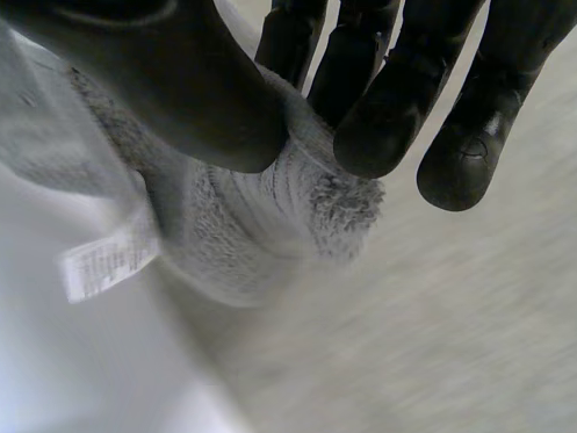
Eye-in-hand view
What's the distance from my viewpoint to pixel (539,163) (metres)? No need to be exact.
Maybe 0.53 m.
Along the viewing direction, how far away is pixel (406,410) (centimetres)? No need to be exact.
Maybe 52 cm.
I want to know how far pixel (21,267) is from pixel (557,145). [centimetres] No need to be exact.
60 cm or so.
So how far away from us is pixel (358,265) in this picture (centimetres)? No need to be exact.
57 cm.
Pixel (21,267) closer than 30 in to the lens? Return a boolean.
true
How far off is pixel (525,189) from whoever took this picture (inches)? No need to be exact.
Estimated at 21 in.
